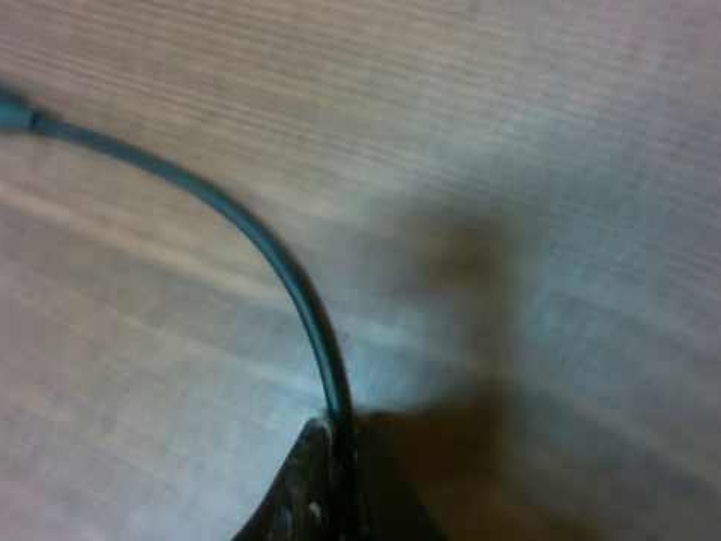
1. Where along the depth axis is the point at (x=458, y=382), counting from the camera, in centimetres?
9.7 centimeters
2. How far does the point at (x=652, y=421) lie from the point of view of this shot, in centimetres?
9.1 centimeters
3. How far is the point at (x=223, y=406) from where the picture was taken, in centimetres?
10.3 centimeters
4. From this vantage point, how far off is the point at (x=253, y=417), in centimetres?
10.2 centimeters
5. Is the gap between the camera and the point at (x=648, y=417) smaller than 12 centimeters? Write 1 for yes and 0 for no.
1
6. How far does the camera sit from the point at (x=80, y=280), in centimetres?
11.2 centimeters
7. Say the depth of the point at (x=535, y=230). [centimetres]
9.9 centimeters
